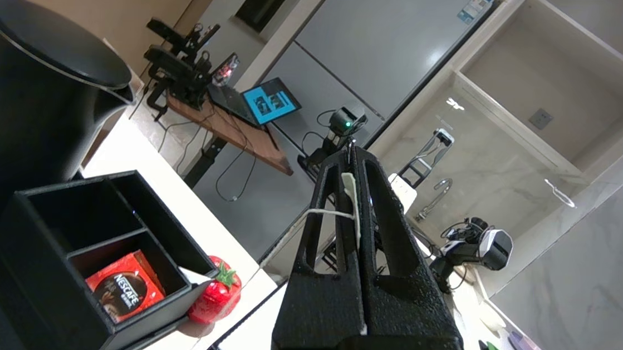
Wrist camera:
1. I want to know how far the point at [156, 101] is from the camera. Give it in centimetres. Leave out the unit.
129
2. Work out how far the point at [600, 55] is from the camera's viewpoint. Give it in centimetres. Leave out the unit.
163
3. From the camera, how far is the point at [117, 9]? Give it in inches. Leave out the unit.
117
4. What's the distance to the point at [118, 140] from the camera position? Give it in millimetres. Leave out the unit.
649
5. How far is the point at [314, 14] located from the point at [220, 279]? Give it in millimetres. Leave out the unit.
1699
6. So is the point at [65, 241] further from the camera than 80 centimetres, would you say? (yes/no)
no
